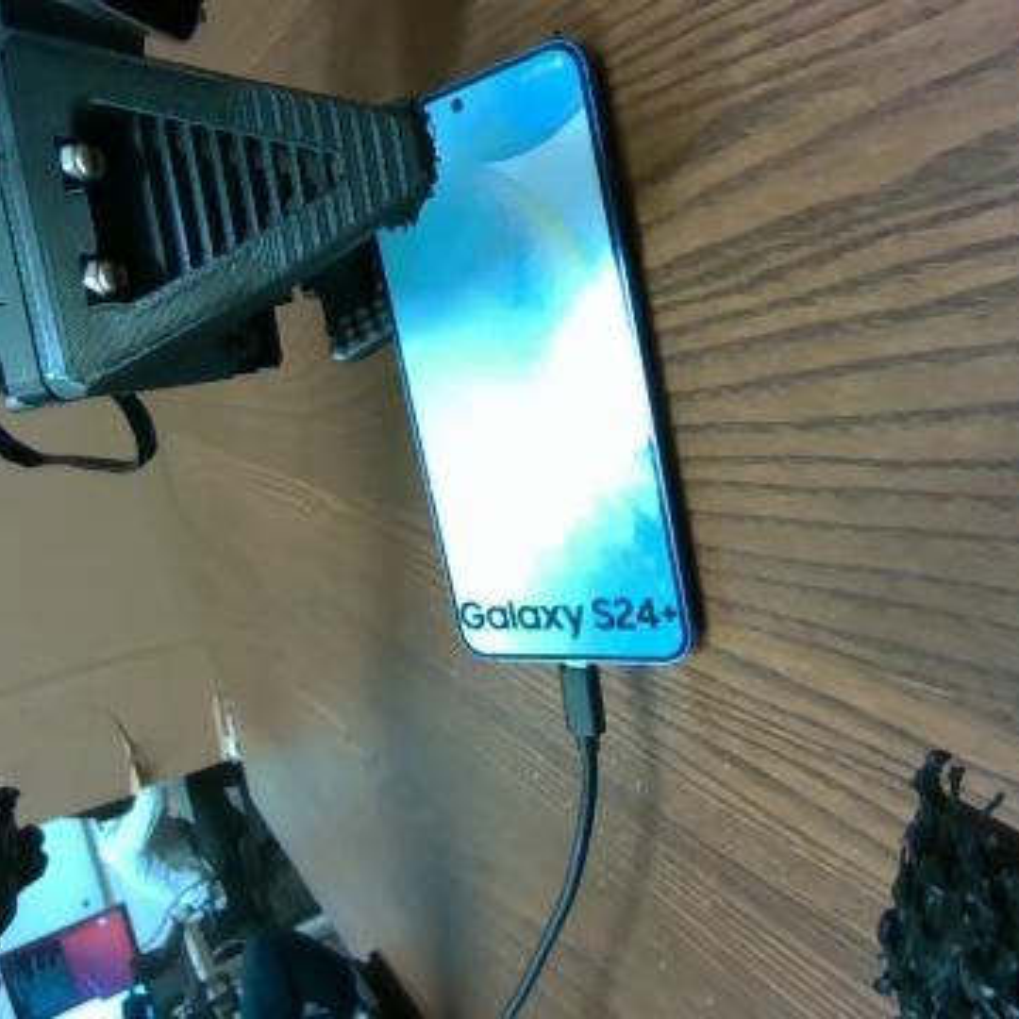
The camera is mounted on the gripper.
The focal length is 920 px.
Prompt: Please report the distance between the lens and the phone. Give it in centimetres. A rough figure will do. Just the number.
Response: 25

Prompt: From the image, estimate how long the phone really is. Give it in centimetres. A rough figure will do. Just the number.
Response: 16

